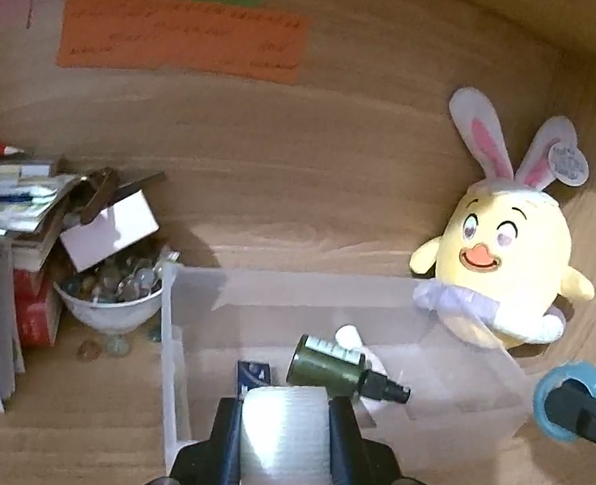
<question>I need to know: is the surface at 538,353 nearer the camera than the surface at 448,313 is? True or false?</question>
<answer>False.</answer>
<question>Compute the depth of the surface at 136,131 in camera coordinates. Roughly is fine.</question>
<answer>334 mm.</answer>
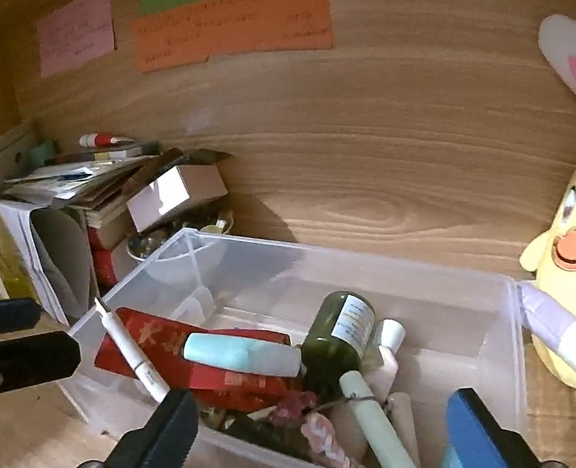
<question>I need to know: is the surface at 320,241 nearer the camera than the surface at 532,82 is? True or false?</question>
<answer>False.</answer>
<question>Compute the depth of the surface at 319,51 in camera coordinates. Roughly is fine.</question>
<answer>300 mm.</answer>
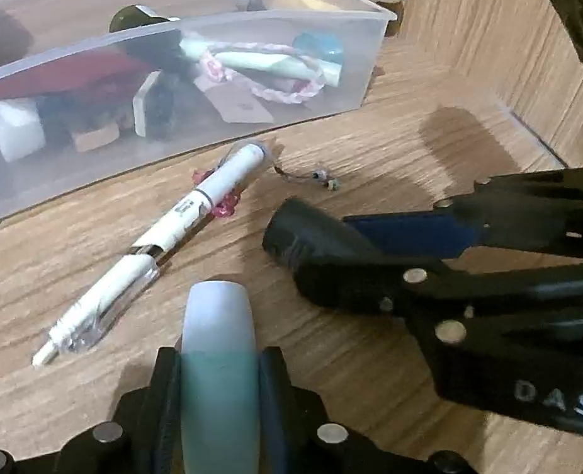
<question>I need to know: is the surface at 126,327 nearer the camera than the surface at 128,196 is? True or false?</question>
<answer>True.</answer>
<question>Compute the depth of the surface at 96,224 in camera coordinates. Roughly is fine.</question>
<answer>157 mm.</answer>
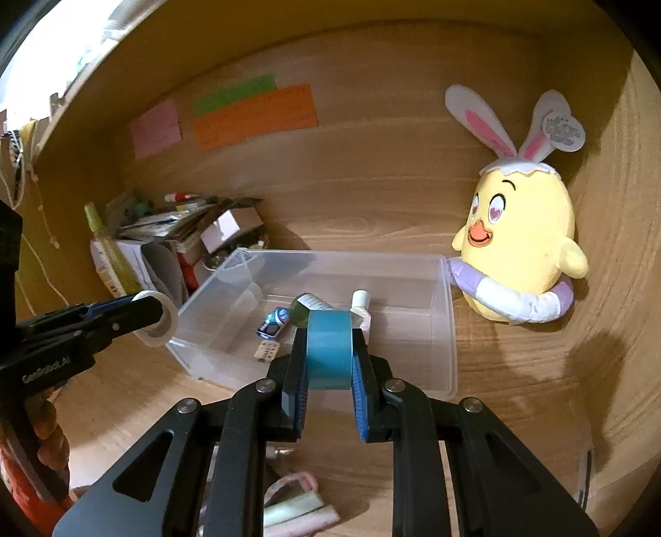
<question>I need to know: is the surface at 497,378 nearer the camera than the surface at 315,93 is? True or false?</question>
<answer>True.</answer>
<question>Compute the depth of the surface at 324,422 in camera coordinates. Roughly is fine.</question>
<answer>200 mm.</answer>
